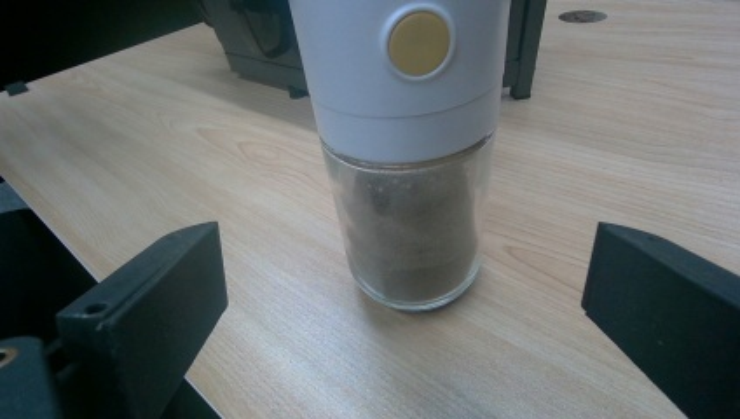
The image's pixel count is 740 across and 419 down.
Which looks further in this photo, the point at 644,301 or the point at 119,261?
the point at 119,261

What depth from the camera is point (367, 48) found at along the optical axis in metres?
0.09

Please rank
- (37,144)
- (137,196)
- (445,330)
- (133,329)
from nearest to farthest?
(133,329)
(445,330)
(137,196)
(37,144)

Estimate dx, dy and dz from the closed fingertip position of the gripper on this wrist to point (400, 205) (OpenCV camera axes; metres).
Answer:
(0.001, -0.008, 0.008)

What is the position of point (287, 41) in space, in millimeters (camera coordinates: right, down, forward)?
(-66, -135, 303)

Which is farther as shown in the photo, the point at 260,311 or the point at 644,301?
the point at 260,311

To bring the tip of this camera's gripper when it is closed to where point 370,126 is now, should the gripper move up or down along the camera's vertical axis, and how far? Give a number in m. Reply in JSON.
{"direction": "up", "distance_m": 0.029}

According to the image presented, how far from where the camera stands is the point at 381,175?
0.11m

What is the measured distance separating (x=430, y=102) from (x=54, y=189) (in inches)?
11.96

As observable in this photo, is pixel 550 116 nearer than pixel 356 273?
No

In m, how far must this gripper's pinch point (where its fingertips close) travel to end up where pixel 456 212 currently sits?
0.03

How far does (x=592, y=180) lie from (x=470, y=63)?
156mm

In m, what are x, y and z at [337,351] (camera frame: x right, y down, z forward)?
(-0.013, 0.058, 0.153)

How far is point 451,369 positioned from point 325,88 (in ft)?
0.36

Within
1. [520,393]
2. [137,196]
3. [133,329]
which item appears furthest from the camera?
[137,196]

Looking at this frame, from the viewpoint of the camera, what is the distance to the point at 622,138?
0.24 metres

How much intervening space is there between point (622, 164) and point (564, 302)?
0.363ft

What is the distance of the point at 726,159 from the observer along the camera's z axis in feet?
0.69

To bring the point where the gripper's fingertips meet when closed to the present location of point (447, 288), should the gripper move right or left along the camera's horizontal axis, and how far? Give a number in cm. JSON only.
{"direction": "right", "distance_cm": 2.3}

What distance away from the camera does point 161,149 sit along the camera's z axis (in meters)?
0.30

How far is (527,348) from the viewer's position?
0.14 metres

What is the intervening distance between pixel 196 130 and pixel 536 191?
0.27 metres

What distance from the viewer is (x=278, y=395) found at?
5.62 inches

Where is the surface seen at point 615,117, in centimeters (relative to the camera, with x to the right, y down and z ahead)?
(16.8, -6.3, 25.8)

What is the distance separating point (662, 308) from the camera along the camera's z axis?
70mm

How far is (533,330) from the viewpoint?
15.0cm

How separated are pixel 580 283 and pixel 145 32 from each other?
778 millimetres
